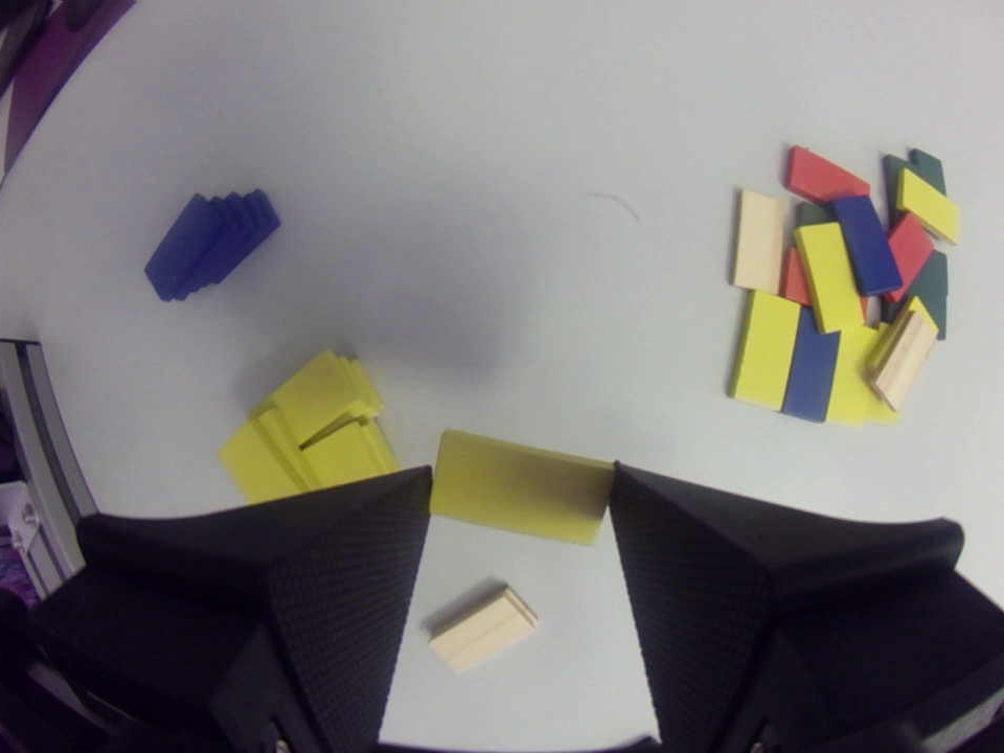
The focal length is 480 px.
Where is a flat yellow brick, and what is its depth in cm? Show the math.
Pixel: (519, 503)
Edges: (434, 471), (605, 505)
Span in pixels = sqrt((605 - 434)^2 + (505 - 471)^2) = 174 px
Real span: about 5.0 cm
Distance from the camera = focal length * real span / span in pixels = 480 * 5.0 / 174 = 13.8 cm
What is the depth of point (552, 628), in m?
0.166
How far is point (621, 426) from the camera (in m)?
0.169
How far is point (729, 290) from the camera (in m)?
0.169
